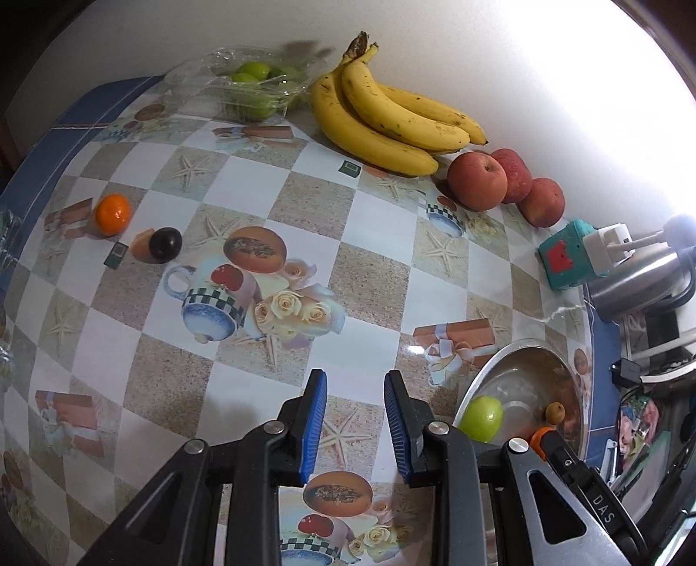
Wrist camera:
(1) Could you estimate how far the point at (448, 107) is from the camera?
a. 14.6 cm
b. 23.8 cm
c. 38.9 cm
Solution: b. 23.8 cm
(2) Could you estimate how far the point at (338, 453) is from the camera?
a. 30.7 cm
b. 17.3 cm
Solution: b. 17.3 cm
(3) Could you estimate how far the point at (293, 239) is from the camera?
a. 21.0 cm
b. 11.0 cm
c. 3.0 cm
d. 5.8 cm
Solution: a. 21.0 cm
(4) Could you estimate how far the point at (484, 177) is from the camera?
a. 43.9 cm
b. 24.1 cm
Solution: b. 24.1 cm
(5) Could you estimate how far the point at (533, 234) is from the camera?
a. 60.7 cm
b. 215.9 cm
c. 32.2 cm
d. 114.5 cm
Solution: c. 32.2 cm
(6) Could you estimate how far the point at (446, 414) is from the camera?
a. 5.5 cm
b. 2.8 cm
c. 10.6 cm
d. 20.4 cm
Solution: d. 20.4 cm
